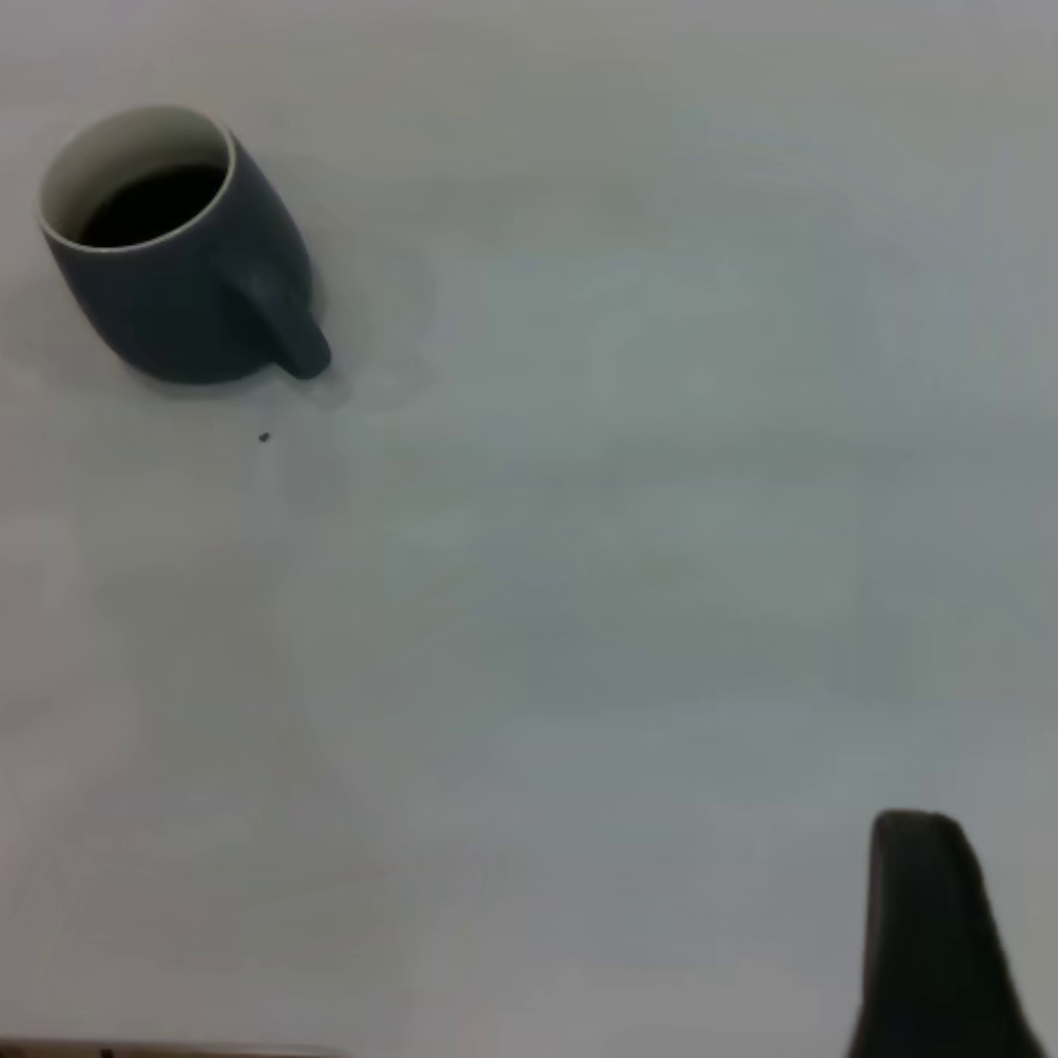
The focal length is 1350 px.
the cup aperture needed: 92 mm
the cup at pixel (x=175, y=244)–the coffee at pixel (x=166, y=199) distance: 92 mm
